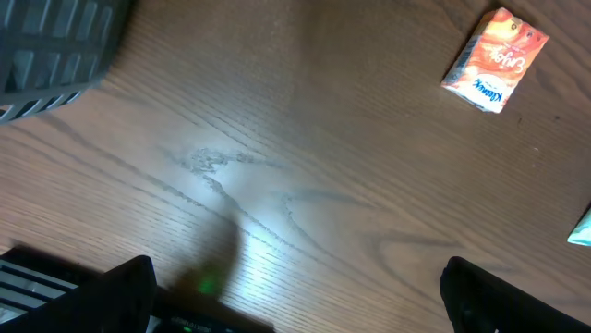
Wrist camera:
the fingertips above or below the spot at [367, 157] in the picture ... below
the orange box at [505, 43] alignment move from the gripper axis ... 17.7 cm right; 5.5 cm up
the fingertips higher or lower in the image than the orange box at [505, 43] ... lower
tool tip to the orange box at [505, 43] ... 27.4 cm
